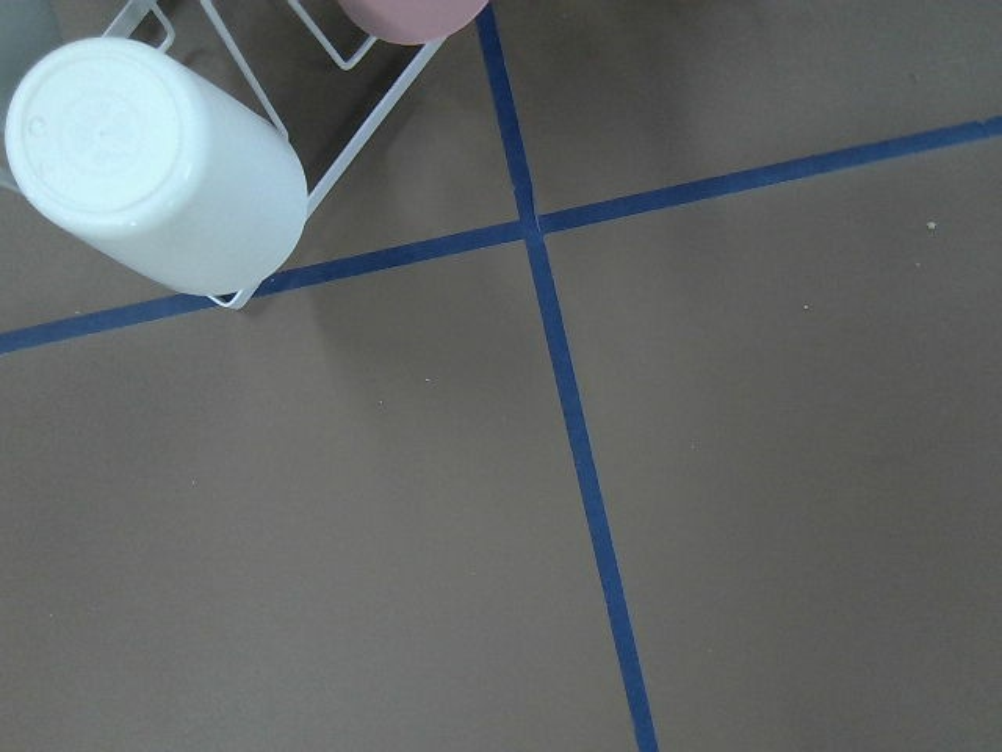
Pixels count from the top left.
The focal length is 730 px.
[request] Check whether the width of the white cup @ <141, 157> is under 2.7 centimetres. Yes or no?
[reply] No.
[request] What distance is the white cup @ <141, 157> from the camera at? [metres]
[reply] 0.202
